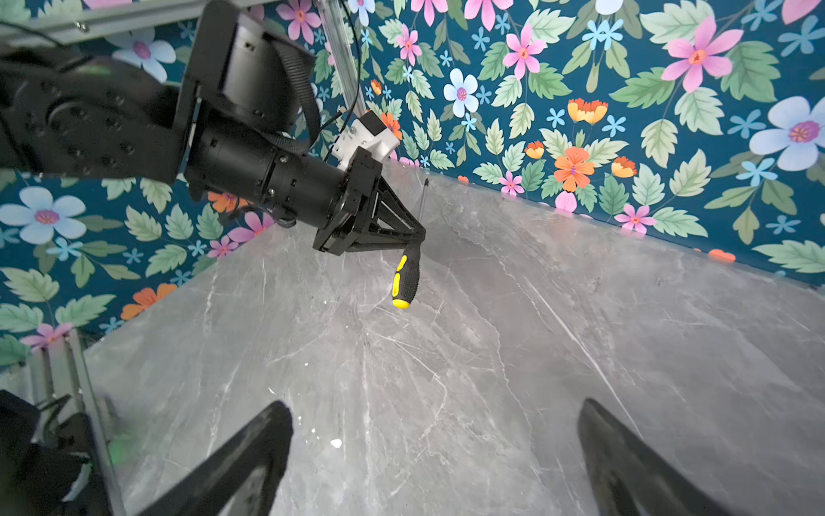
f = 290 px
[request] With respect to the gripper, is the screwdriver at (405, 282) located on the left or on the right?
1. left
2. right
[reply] 1
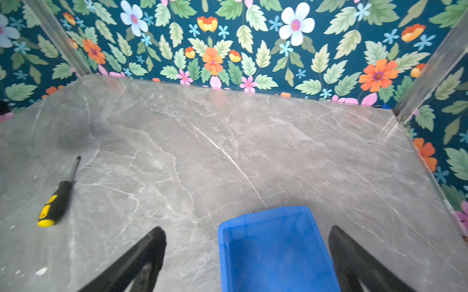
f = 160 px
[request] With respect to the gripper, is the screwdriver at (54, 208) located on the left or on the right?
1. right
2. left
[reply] 2
